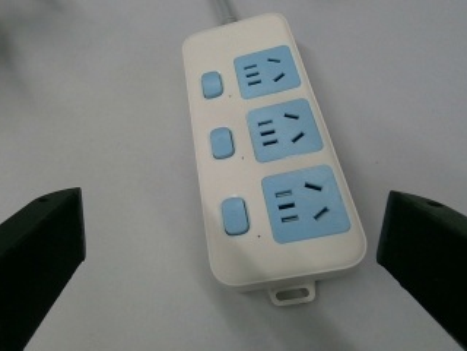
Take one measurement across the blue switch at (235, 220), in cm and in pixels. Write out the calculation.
True span ≈ 1.9 cm
Edges: (232, 197), (237, 235)
Span in pixels = √((237 − 232)² + (235 − 197)²) = 38 px
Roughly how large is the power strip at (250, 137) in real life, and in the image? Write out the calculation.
True span ≈ 17.5 cm
Edges: (214, 28), (304, 301)
Span in pixels = √((304 − 214)² + (301 − 28)²) = 287 px
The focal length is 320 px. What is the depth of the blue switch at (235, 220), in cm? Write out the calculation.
Depth = focal length × true span ÷ span in pixels = 320 × 1.9 ÷ 38 = 16.0 cm
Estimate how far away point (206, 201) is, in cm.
16.2
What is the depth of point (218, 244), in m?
0.15
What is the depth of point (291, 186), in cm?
15.4
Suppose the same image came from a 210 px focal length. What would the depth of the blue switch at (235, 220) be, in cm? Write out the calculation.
Depth = focal length × true span ÷ span in pixels = 210 × 1.9 ÷ 38 = 10.5 cm
